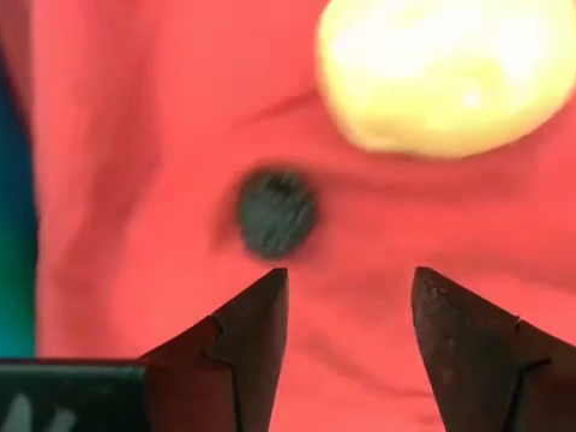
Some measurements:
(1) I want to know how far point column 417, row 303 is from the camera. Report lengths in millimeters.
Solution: 94
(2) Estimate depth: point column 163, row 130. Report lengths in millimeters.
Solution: 131
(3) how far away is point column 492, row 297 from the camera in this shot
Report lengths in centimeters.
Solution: 10.8
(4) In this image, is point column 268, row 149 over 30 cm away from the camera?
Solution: no
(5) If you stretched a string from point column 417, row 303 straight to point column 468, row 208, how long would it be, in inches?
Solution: 1.3
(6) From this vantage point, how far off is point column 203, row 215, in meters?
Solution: 0.130
